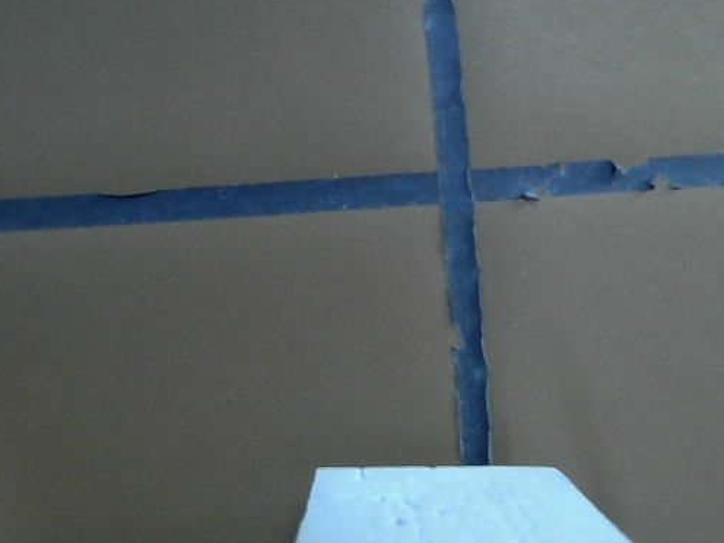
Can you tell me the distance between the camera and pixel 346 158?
0.193 meters

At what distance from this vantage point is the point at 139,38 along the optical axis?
198 millimetres

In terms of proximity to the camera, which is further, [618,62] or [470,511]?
[618,62]

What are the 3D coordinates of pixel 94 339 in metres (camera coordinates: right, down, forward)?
(-0.074, 0.019, 0.191)

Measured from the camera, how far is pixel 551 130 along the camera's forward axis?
0.192 metres

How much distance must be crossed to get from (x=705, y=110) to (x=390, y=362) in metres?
0.117

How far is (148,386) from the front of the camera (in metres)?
0.190

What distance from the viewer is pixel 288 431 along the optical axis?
0.188m

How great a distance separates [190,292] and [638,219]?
0.128 meters

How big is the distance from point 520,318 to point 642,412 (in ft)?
0.140

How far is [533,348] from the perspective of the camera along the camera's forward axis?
0.187 metres

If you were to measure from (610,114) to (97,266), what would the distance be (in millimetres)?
153

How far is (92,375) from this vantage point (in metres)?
0.191

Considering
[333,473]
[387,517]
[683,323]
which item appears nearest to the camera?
[387,517]

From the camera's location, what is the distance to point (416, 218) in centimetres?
19.1

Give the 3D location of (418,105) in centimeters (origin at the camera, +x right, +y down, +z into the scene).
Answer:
(1.6, -4.8, 19.4)

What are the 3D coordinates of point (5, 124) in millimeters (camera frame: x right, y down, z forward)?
(-102, -42, 197)

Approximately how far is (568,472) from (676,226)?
0.076 m

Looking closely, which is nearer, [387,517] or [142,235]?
[387,517]

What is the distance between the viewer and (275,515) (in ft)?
0.610

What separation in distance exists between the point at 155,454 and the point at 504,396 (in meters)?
0.098

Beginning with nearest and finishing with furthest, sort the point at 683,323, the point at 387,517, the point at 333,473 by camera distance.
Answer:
1. the point at 387,517
2. the point at 333,473
3. the point at 683,323
